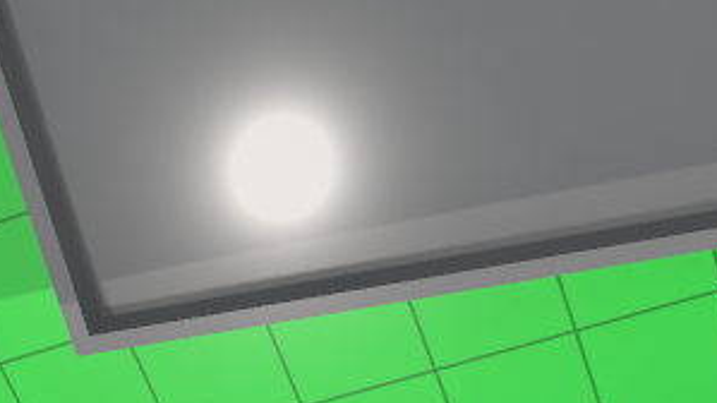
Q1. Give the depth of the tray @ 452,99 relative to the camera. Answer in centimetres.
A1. It's roughly 30 centimetres from the lens.

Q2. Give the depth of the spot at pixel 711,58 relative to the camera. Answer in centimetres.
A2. It's roughly 29 centimetres from the lens.

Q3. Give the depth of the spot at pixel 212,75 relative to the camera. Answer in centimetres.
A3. It's roughly 30 centimetres from the lens.

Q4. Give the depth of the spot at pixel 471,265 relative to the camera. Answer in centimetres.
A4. It's roughly 31 centimetres from the lens.

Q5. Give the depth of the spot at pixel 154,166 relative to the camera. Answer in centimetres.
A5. It's roughly 31 centimetres from the lens.

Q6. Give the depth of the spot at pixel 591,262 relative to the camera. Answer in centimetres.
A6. It's roughly 30 centimetres from the lens.

